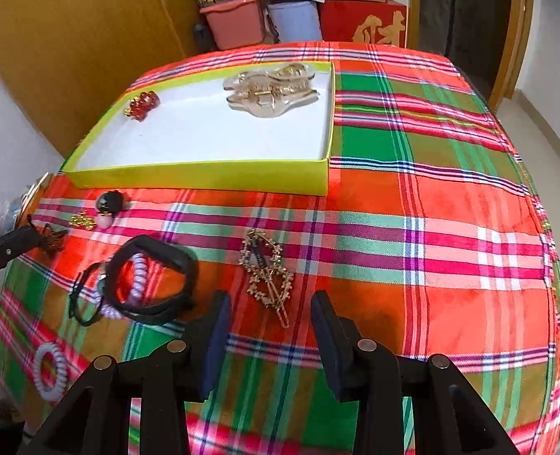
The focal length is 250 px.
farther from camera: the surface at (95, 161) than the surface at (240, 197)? yes
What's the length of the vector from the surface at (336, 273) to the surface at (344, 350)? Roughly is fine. 6 cm
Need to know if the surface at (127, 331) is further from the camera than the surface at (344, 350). yes
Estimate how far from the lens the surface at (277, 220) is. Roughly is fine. 16 cm
